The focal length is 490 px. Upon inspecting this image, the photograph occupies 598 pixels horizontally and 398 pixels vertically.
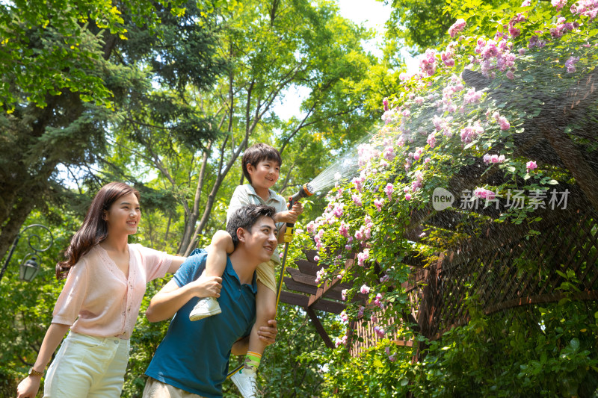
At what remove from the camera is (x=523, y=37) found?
3154mm

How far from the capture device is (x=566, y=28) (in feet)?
9.87

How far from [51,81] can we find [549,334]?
7044 mm

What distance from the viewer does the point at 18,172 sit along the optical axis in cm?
988

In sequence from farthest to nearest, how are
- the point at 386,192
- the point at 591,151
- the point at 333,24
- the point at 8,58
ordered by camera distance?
the point at 333,24 > the point at 8,58 > the point at 386,192 > the point at 591,151

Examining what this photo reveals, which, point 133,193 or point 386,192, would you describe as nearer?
point 133,193

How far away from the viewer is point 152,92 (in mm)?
11961

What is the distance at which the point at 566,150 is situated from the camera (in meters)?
2.91

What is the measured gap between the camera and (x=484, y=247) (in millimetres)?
3920

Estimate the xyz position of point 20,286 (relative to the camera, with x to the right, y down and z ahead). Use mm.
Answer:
(-8004, 2514, 14203)

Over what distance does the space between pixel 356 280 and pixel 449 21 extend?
7997mm

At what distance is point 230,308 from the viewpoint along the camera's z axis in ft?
6.65

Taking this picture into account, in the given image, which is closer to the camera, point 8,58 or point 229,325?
point 229,325

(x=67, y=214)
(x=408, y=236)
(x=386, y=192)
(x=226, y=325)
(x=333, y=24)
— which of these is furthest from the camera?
(x=333, y=24)

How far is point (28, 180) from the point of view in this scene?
984 cm

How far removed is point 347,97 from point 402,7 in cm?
376

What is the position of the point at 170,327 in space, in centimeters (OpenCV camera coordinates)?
(-51, 51, 196)

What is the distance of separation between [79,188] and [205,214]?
119 inches

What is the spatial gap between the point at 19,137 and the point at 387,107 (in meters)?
8.76

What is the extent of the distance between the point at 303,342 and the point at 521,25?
6383 millimetres

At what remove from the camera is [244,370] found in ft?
6.98

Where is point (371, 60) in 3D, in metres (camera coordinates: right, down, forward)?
(2.20, -4.20, 14.92)

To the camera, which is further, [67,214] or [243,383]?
[67,214]
